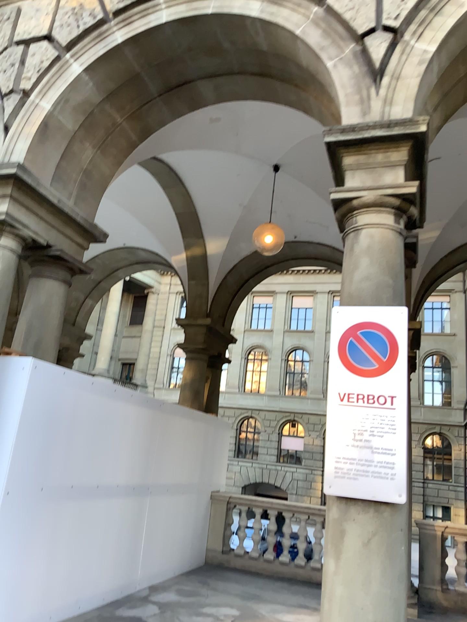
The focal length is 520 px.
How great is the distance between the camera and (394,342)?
9.02 ft

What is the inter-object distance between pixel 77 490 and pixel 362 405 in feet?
10.1

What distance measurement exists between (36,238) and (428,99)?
3.31 m

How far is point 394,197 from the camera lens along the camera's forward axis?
308 centimetres

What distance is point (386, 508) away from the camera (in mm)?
2619

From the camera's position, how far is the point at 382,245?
308 cm

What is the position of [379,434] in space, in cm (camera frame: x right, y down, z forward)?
(75, 67, 264)

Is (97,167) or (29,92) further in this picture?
(97,167)

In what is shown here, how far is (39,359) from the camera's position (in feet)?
15.0

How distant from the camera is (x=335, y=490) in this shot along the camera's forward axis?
2.65m

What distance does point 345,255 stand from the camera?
3178 millimetres

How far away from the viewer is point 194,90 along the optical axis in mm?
4832

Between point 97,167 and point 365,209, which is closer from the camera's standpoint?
point 365,209

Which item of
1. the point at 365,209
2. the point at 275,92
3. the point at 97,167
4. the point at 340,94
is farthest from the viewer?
the point at 97,167

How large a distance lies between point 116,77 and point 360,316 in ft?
10.4

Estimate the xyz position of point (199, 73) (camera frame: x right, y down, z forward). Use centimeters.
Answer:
(-30, -212, 471)

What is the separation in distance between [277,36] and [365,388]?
2.82m

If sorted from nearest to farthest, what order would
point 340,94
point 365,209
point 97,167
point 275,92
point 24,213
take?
point 365,209
point 340,94
point 24,213
point 275,92
point 97,167

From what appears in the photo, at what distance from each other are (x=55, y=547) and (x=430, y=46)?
4774mm

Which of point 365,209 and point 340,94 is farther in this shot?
point 340,94

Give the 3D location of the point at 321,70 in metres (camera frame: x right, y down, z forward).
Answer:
(0.62, -1.65, 3.63)

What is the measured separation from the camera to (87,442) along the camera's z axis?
4.84 metres

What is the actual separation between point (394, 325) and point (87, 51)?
338 cm
